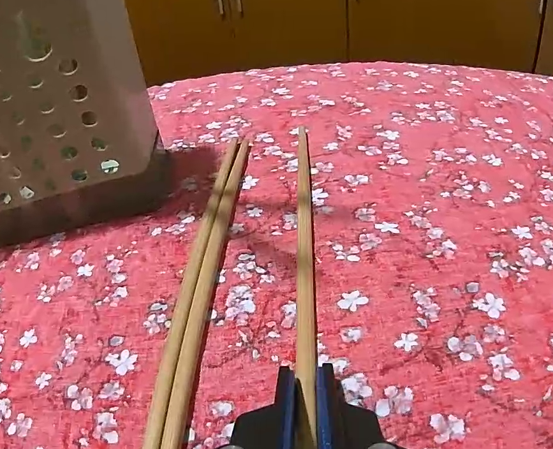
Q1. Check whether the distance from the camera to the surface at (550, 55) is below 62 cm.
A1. no

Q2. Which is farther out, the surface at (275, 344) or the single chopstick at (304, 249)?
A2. the single chopstick at (304, 249)

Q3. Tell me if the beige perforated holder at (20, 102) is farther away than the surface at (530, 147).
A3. no

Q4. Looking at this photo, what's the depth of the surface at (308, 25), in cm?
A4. 120.1 cm

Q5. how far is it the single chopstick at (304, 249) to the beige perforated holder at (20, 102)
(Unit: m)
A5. 0.149 m

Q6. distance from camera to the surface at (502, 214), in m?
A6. 0.172 m

